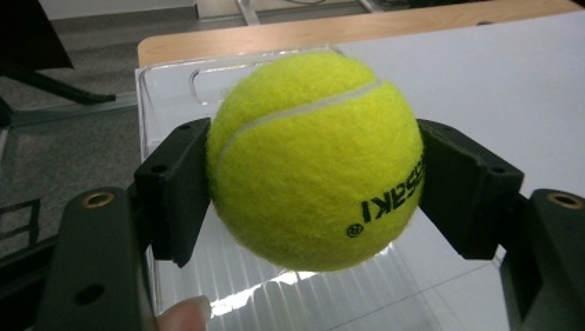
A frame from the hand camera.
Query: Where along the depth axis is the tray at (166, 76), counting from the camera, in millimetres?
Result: 320 mm
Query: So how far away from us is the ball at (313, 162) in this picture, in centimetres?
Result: 8 cm
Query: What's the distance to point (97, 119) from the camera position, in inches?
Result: 46 in
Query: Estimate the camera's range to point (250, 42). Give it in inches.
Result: 16 in
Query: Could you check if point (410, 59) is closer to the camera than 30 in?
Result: Yes
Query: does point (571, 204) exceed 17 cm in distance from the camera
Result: No
